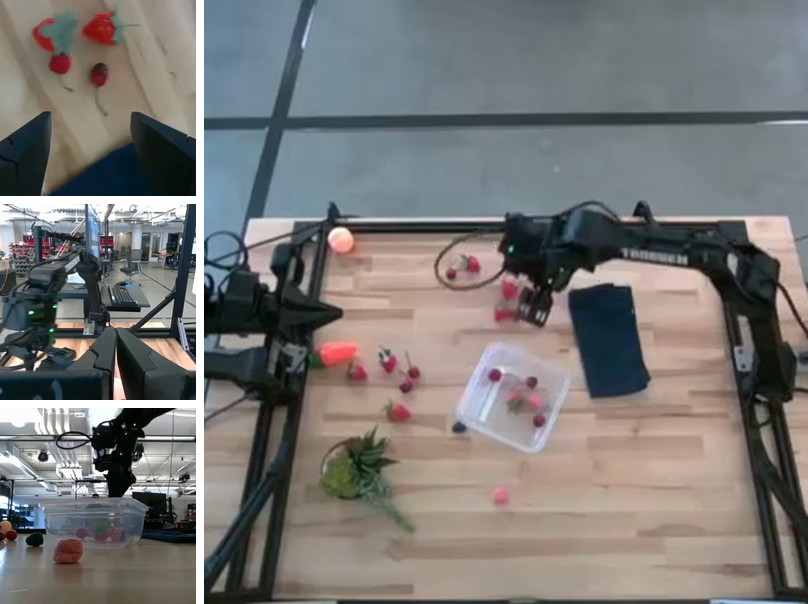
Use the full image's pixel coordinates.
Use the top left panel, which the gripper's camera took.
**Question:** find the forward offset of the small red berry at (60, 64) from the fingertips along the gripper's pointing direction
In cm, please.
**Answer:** The small red berry at (60, 64) is 9.5 cm ahead.

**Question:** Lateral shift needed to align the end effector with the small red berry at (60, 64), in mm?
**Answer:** About 28 mm left, I think.

